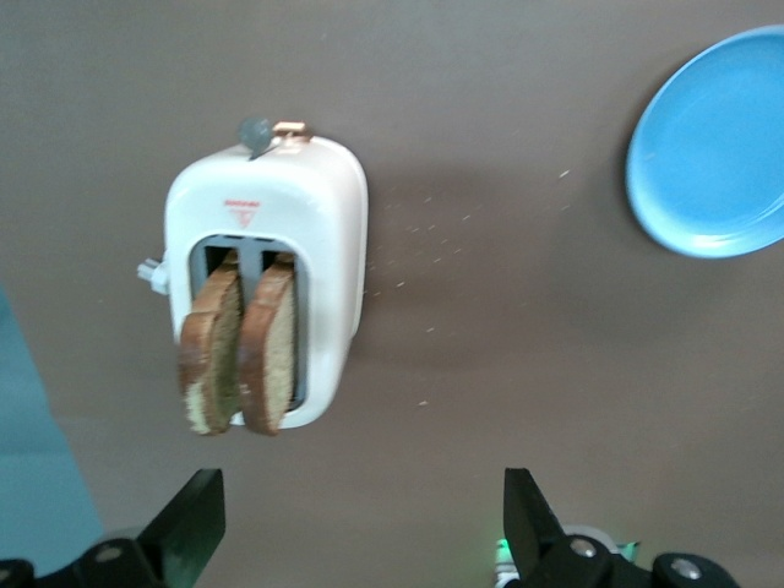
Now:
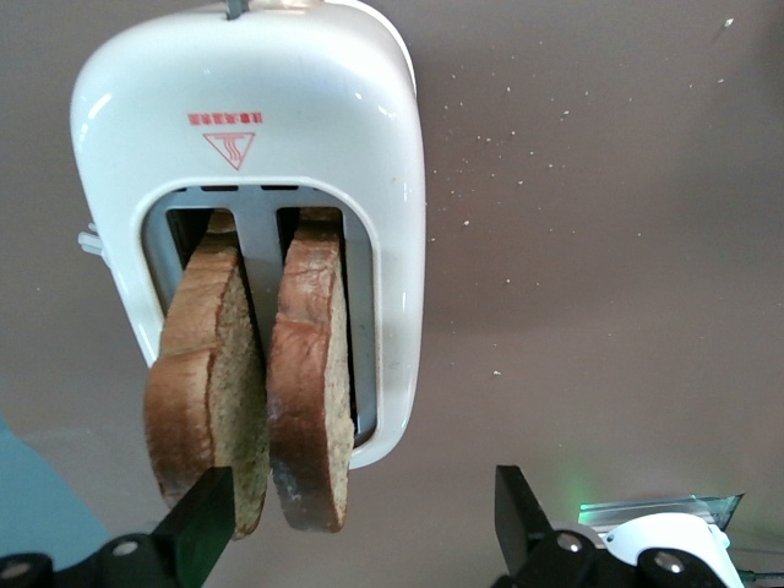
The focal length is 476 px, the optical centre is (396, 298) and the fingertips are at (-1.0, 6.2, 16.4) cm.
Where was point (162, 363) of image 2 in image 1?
[191, 315]
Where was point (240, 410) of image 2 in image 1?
[226, 359]
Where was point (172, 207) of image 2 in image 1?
[207, 244]
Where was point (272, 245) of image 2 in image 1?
[257, 270]
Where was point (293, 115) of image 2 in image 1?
[275, 204]
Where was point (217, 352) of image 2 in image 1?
[219, 316]
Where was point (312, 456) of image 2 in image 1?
[256, 371]
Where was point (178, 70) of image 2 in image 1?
[222, 180]
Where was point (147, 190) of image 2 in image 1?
[197, 234]
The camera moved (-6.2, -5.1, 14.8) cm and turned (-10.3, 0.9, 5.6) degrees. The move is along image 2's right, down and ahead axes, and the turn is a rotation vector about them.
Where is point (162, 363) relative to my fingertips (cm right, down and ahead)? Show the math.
Same point in image 1: (191, 315)
Lens distortion: small
Without the rotation = (191, 315) rotated by (10.3, -0.9, -5.6) degrees = (179, 250)
Shift in y = 250 - 363 = -113 px
Pixels from centre = 250 - 298 = -48 px
Depth = (focal length * move down - pixels from centre * move ahead) / shift = (476 * (-5.1) - (-48) * 14.8) / (-113) = (-2427.6 - (-710.4)) / (-113) = -1717.2 / (-113) = 15.2 cm
Right of the camera = (x - centre x) * depth / focal length = (162 - 396) * 15.2 / 476 = -7.5 cm
Down from the camera = (y - centre y) * depth / focal length = (363 - 298) * 15.2 / 476 = 2.1 cm
Offset = (right, down, depth) - fingertips = (-7.5, 2.1, 15.2) - (-1.0, 6.2, 16.4) = (-6.5, -4.1, -1.2) cm
Is that point where the fingertips would close? no
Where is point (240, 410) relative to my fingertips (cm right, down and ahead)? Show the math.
Same point in image 1: (226, 359)
Lens distortion: small
Without the rotation = (226, 359) rotated by (10.3, -0.9, -5.6) degrees = (222, 290)
Shift in y = 290 - 410 = -120 px
Pixels from centre = 290 - 298 = -8 px
Depth = (focal length * move down - pixels from centre * move ahead) / shift = (476 * (-5.1) - (-8) * 14.8) / (-120) = (-2427.6 - (-118.4)) / (-120) = -2309.2 / (-120) = 19.2 cm
Right of the camera = (x - centre x) * depth / focal length = (240 - 396) * 19.2 / 476 = -6.3 cm
Down from the camera = (y - centre y) * depth / focal length = (410 - 298) * 19.2 / 476 = 4.5 cm
Offset = (right, down, depth) - fingertips = (-6.3, 4.5, 19.2) - (-1.0, 6.2, 16.4) = (-5.3, -1.7, 2.8) cm
Is that point where the fingertips would close? no
